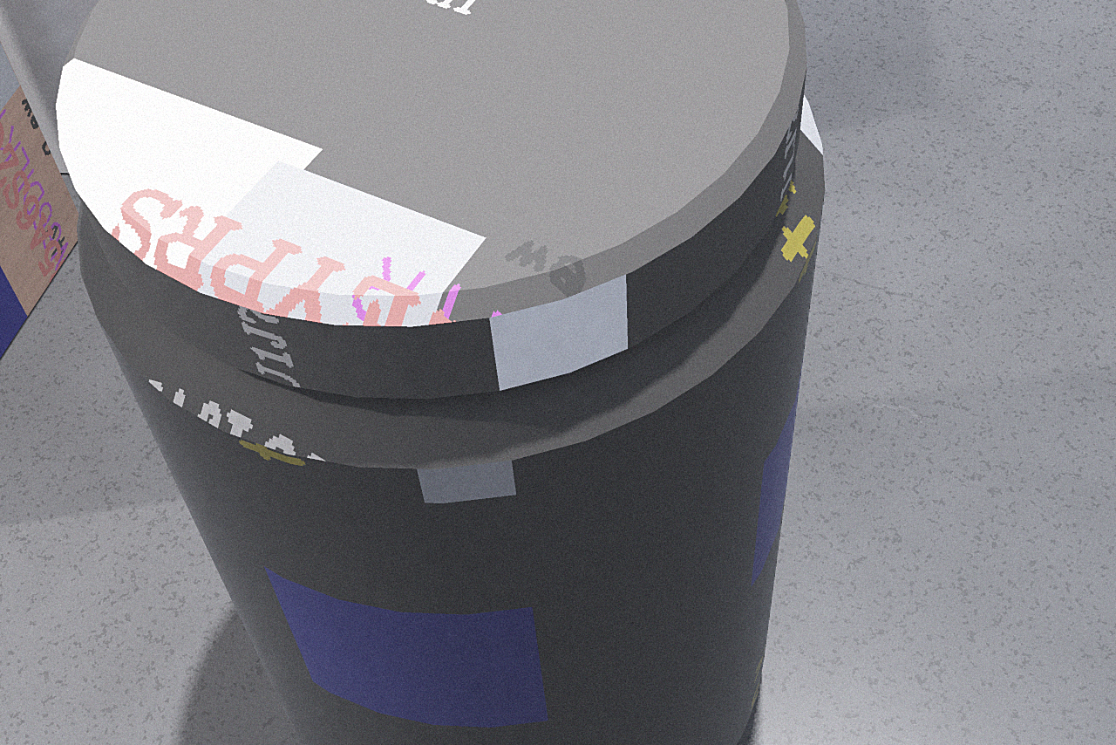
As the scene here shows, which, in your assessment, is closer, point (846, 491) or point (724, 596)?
point (724, 596)

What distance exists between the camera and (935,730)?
250 mm

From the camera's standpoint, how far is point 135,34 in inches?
6.13

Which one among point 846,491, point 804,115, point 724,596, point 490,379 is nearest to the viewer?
point 490,379

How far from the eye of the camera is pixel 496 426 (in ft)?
0.462

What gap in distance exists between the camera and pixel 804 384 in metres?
0.300

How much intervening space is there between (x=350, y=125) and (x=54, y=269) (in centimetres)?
21.1

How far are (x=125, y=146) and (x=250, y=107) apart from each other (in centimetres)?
1.3

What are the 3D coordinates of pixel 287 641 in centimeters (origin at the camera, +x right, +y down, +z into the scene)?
(-3.6, 3.6, 18.8)

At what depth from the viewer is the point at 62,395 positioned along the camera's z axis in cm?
31.0

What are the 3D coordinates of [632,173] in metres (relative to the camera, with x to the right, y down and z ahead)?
(0.007, -0.020, 0.137)

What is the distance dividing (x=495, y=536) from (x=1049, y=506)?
164 millimetres

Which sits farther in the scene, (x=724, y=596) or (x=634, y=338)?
(x=724, y=596)

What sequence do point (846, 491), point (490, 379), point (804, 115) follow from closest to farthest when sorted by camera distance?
point (490, 379), point (804, 115), point (846, 491)

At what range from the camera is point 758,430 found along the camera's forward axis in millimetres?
167

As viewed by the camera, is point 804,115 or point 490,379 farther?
point 804,115

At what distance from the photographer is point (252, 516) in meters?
0.160

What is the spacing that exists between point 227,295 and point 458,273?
0.87 inches

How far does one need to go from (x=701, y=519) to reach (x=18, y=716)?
158mm

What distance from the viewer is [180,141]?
0.144m

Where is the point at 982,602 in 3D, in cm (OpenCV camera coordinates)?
(8.0, 4.4, 26.5)

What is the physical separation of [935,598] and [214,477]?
0.158m

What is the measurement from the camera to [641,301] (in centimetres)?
13.6
